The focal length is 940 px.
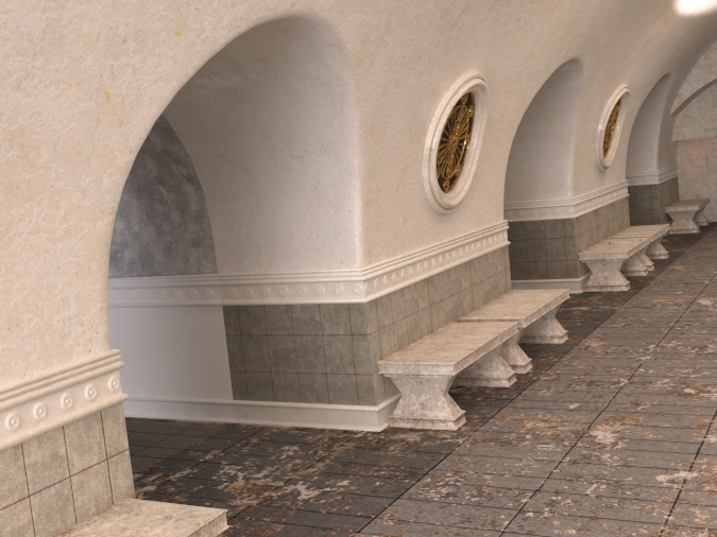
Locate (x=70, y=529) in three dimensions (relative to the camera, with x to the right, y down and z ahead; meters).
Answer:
(-1.30, 1.18, 4.20)

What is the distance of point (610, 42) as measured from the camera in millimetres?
11304

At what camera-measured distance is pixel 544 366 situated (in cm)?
855

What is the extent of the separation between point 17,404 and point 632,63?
11.0m

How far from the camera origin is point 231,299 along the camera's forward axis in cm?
747

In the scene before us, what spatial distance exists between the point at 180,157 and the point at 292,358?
1.79 meters

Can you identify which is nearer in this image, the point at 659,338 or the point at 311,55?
the point at 311,55

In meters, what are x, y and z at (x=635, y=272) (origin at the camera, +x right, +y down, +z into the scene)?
(3.81, 0.05, 13.25)

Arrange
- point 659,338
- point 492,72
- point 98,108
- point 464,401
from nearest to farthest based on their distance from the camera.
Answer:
point 98,108
point 464,401
point 492,72
point 659,338

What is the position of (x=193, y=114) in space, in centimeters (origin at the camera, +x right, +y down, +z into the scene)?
(-121, -114, 686)

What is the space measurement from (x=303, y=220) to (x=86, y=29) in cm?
334

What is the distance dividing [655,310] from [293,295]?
202 inches

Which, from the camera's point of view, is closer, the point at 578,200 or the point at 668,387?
the point at 668,387

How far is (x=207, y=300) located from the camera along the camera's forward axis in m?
7.58

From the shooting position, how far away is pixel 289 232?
713 cm

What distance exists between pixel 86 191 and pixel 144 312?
3784 mm

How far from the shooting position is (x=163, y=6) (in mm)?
4188

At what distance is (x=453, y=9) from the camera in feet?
22.6

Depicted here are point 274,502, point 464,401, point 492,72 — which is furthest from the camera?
point 492,72

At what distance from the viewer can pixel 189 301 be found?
25.1ft

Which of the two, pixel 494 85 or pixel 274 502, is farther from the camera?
pixel 494 85

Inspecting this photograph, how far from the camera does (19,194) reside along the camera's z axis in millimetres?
3865

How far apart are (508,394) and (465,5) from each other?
121 inches
